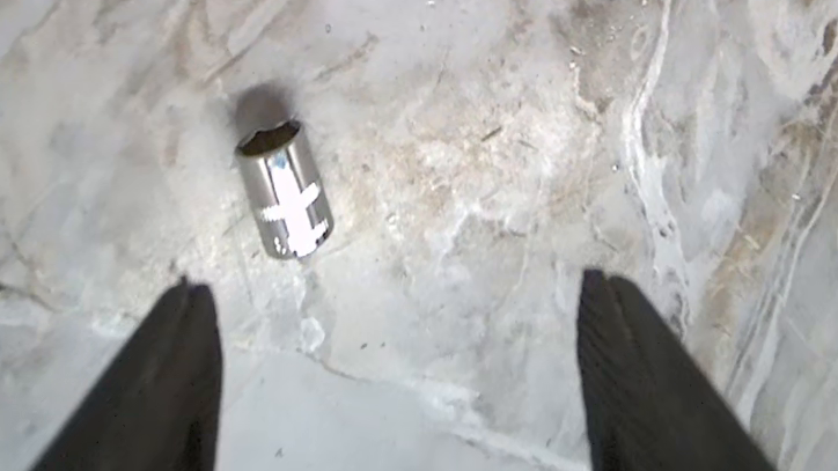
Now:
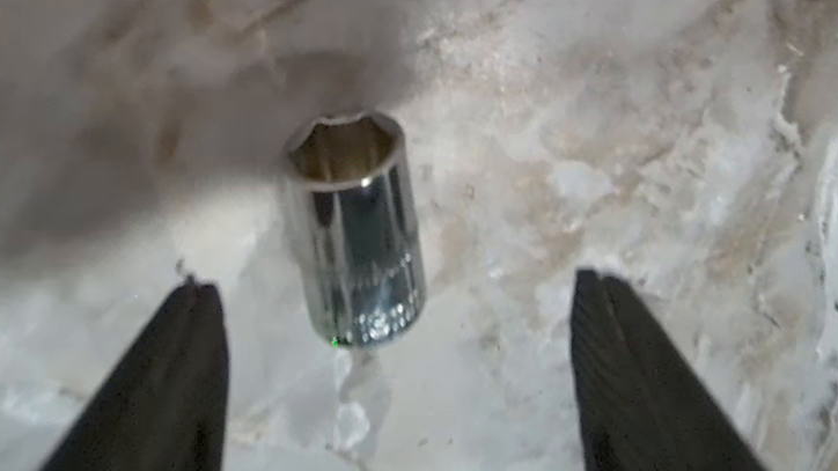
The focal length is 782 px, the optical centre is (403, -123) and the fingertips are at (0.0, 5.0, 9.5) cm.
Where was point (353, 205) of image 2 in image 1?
[279, 161]
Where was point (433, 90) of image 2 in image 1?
[329, 104]
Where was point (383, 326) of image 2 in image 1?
[310, 243]
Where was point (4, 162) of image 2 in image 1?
[80, 172]
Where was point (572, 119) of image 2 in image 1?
[426, 113]
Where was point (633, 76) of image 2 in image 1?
[464, 81]
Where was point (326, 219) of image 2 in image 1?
[266, 176]
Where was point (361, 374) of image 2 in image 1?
[313, 297]
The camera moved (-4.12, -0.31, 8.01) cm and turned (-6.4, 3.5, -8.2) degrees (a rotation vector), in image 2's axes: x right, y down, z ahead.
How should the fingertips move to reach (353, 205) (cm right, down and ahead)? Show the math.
Same point in image 1: (279, 161)
Lens distortion: small
Without the rotation = (279, 161) rotated by (6.4, -3.5, 8.2) degrees = (202, 46)
Shift in y = 46 - 205 = -159 px
Pixels from centre = 46 - (-123) = 169 px
Depth = (focal length * move down - pixels from centre * move ahead) / shift = (782 * (-0.31) - 169 * 8.01) / (-159) = (-242.42 - 1353.69) / (-159) = -1596.11 / (-159) = 10.0 cm
Right of the camera ≈ -0.6 cm
Down from the camera ≈ 3.9 cm
From the fingertips = (right, down, depth) - fingertips = (-0.6, 3.9, 10.0) - (0.0, 5.0, 9.5) = (-0.6, -1.1, 0.5) cm
Would closing now pinch that exact spot? maybe
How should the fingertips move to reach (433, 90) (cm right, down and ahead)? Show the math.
Same point in image 1: (329, 104)
Lens distortion: small
Without the rotation = (329, 104) rotated by (6.4, -3.5, 8.2) degrees = (258, -2)
Shift in x = 258 - 433 = -175 px
Pixels from centre = 258 - 403 = -145 px
Depth = (focal length * move right - pixels from centre * move ahead) / shift = (782 * (-4.12) - (-145) * 8.01) / (-175) = (-3221.84 - (-1161.45)) / (-175) = -2060.39 / (-175) = 11.8 cm
Right of the camera ≈ 0.4 cm
Down from the camera ≈ 3.0 cm
From the fingertips = (right, down, depth) - fingertips = (0.4, 3.0, 11.8) - (0.0, 5.0, 9.5) = (0.4, -2.0, 2.3) cm
Would closing now pinch that exact spot? no
